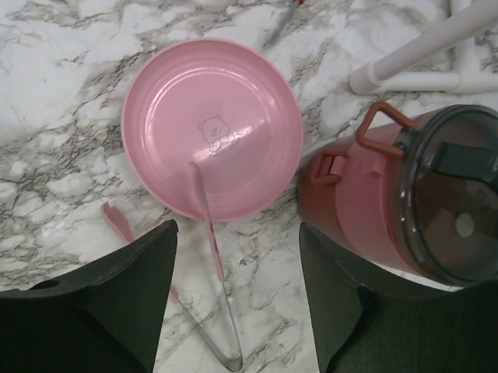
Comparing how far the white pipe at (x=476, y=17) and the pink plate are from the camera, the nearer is the white pipe.
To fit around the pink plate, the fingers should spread 197 mm.
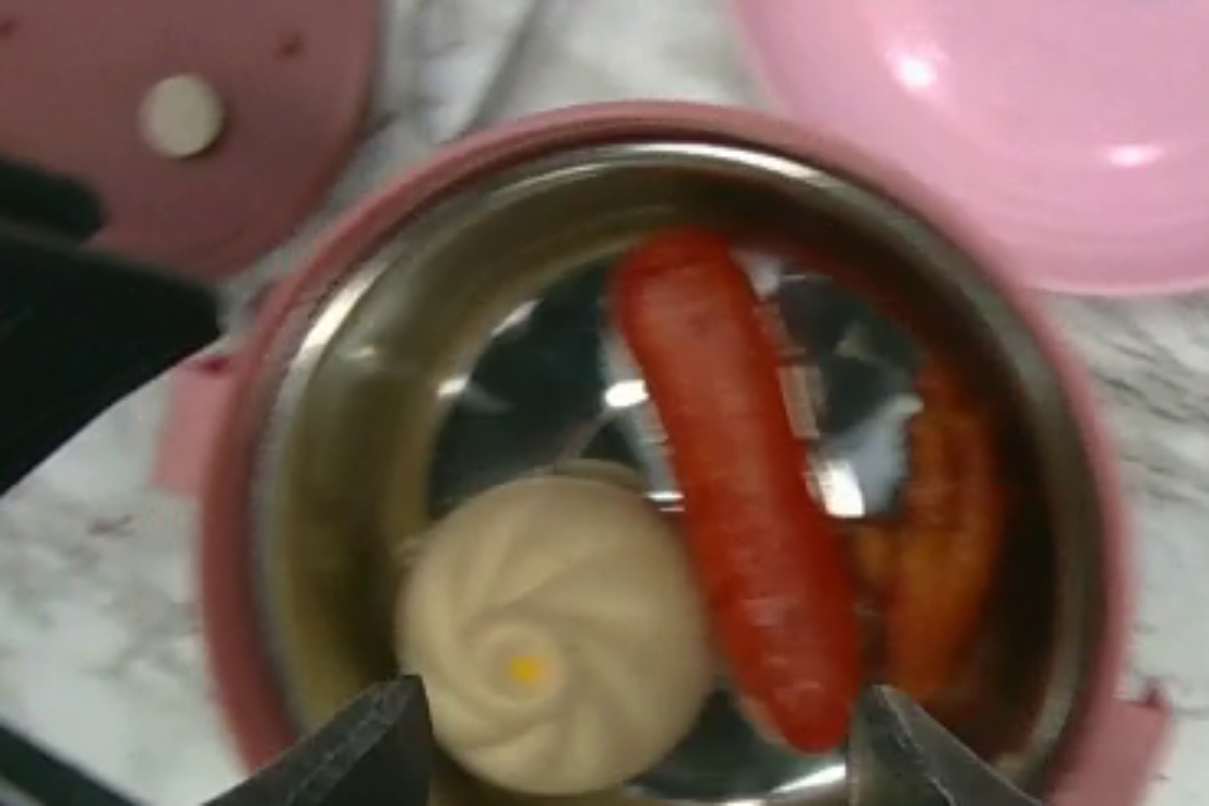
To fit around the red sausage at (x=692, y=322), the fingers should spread 22 mm.
